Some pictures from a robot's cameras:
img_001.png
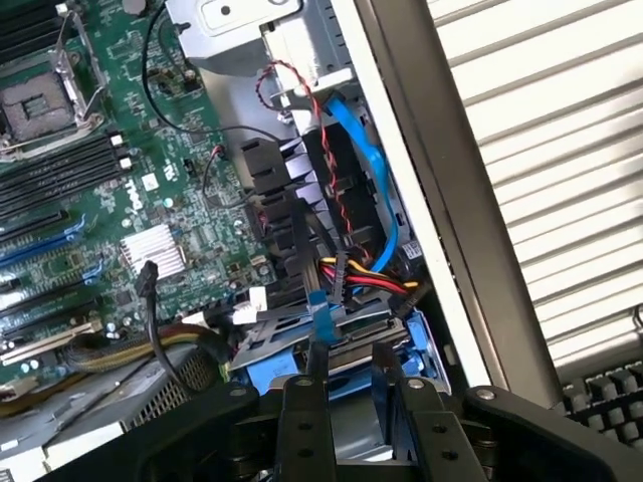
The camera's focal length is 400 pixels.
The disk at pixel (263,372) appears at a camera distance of 22 cm.
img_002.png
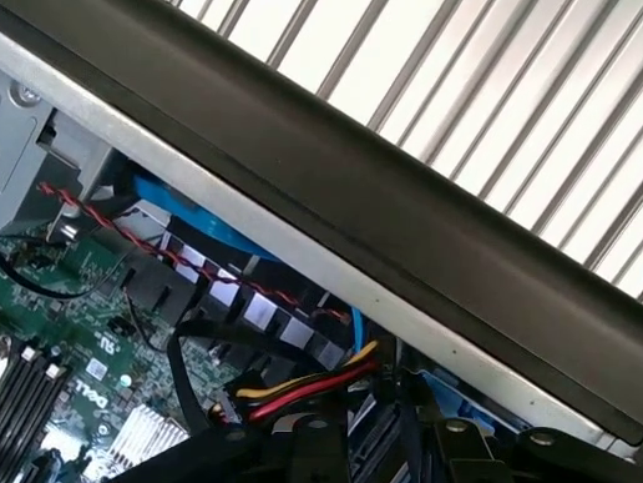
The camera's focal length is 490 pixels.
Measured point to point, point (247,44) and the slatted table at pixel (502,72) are 17 cm apart.
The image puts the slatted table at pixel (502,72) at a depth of 31 cm.
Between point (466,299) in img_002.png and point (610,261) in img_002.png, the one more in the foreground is point (466,299) in img_002.png.
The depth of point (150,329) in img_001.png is 27 cm.
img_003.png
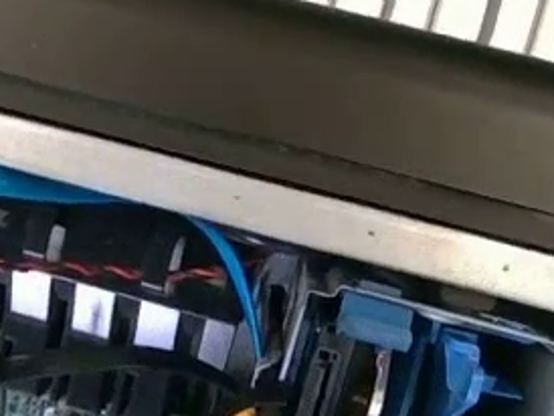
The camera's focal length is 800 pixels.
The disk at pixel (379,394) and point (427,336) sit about 3 cm from each other.
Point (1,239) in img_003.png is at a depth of 24 cm.
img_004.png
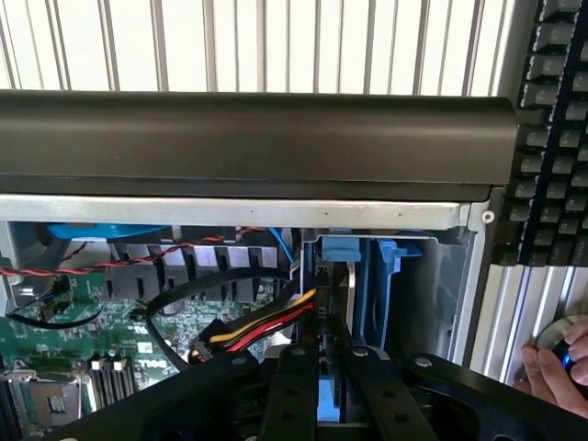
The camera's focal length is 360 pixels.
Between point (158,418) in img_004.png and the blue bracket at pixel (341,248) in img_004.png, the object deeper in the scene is the blue bracket at pixel (341,248) in img_004.png.
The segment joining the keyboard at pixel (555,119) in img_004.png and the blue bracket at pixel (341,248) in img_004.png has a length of 22 cm.
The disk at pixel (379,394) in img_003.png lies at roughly 19 cm from the camera.
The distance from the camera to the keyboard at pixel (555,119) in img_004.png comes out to 27 cm.
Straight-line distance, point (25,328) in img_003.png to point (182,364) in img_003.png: 5 cm.
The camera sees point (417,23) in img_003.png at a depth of 34 cm.
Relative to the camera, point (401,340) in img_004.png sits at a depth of 22 cm.
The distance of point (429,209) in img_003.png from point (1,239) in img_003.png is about 14 cm.
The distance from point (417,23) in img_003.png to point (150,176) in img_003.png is 20 cm.
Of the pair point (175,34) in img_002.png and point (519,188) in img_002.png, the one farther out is point (519,188) in img_002.png.
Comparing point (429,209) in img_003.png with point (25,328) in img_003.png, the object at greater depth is point (25,328) in img_003.png.
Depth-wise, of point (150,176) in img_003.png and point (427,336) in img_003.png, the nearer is point (150,176) in img_003.png.
